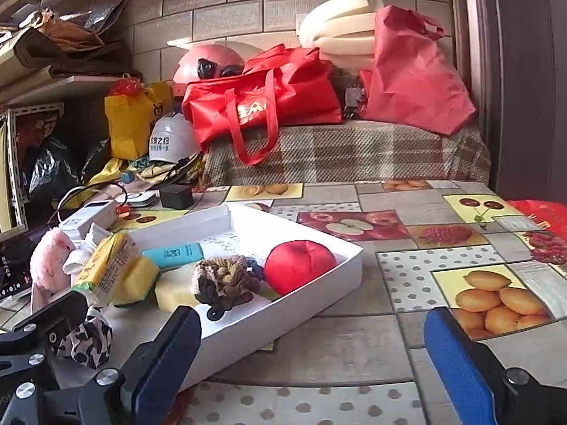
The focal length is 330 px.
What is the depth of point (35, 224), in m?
0.872
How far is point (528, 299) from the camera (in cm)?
26.9
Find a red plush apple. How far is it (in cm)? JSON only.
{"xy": [294, 263], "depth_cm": 27.9}
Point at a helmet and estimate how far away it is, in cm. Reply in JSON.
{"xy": [174, 144], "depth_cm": 89.5}
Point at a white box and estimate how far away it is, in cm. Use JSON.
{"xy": [226, 229], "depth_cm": 47.3}
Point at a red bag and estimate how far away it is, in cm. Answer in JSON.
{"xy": [282, 87], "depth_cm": 73.3}
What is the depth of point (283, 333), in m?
0.257
